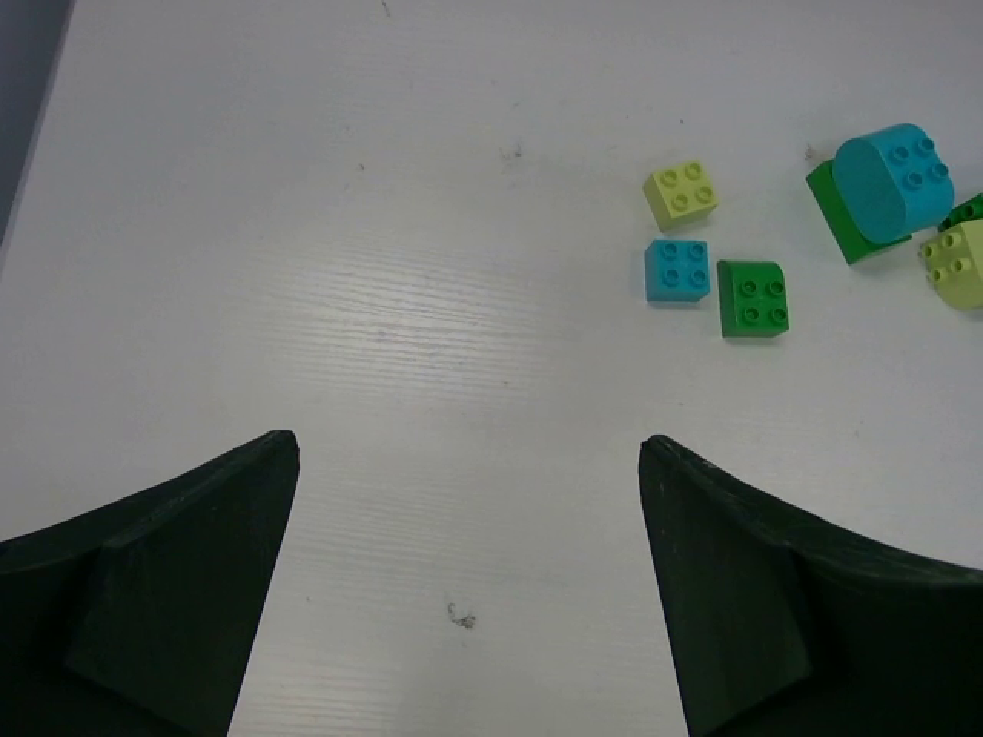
Question: The green lego at x=753, y=284 won't move. To reach it, does the cyan lego at x=888, y=172 go up or down in the image? Answer in JSON.
Answer: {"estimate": "down"}

Question: which way must the green brick at x=971, y=211 travel sideways to end up centred in the photo? Answer in JSON.
Answer: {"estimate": "left"}

Question: Hey, the gripper's getting a bit close to the green lego at x=753, y=284 — which way should it scoot sideways to back off? Answer in JSON.
Answer: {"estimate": "left"}

Question: Move the cyan lego at x=888, y=172, not the camera: which way, horizontally, gets it centred in the image? Answer in JSON.
Answer: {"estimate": "left"}

